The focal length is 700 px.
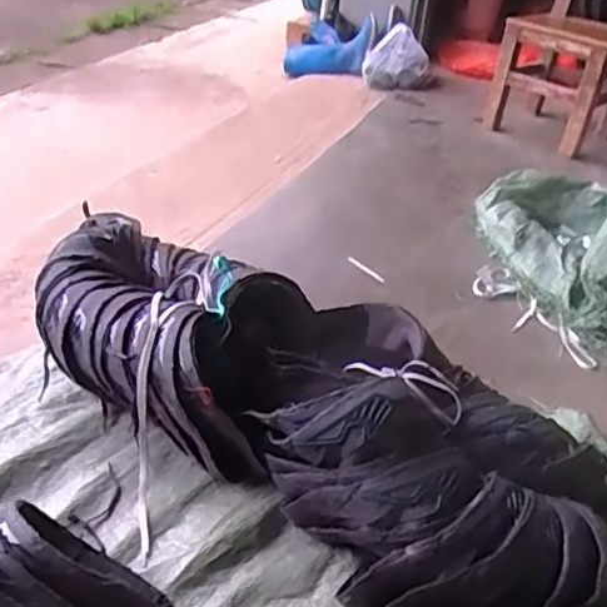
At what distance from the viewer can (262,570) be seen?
2.783 ft

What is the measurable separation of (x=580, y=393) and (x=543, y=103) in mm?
1468

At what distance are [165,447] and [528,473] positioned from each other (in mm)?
492

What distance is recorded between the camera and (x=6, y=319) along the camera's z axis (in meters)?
1.179

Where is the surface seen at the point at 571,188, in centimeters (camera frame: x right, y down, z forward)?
(65.5, -28.2, 174.4)

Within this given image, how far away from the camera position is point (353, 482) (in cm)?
78.1

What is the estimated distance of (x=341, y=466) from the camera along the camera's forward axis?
0.787 metres

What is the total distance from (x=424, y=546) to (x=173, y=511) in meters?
0.339

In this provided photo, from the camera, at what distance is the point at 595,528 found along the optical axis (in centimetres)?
77.9

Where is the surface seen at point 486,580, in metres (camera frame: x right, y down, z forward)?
(0.187, 0.284, 0.725)

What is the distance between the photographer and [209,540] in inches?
33.44

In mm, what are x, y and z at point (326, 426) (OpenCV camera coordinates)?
(25, 137, 785)

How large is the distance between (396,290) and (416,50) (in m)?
1.451

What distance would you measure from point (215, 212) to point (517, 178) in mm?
725

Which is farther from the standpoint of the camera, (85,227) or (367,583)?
(85,227)

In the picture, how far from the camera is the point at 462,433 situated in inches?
34.96

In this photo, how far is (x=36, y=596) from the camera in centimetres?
65.5

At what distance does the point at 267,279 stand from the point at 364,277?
459 millimetres

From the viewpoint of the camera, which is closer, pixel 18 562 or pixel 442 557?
pixel 18 562

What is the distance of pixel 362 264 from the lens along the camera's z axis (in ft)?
4.758

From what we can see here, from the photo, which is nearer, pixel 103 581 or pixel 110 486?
pixel 103 581

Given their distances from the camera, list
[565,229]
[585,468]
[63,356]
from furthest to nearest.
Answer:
[565,229], [63,356], [585,468]

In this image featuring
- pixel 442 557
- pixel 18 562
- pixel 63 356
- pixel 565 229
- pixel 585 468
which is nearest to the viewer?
pixel 18 562
